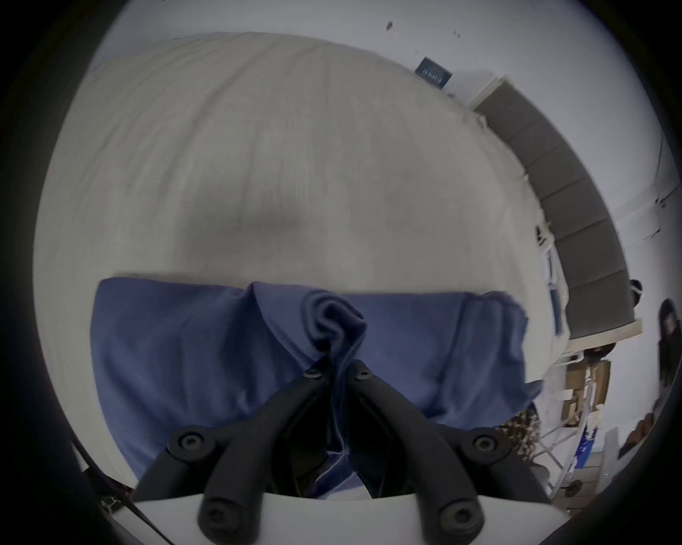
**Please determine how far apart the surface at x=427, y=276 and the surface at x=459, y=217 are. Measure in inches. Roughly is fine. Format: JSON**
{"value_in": 5}

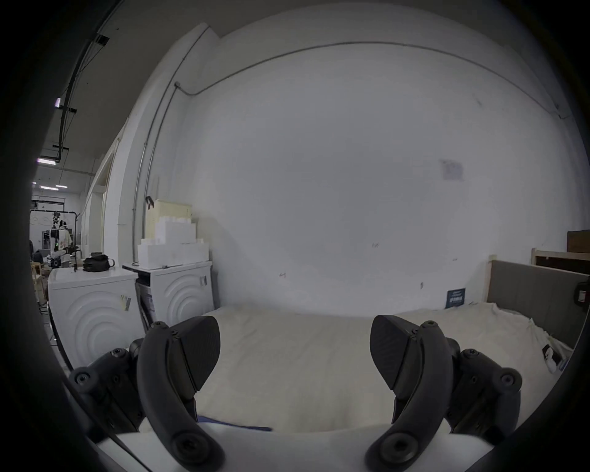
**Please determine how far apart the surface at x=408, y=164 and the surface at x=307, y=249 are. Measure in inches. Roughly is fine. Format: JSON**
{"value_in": 37}

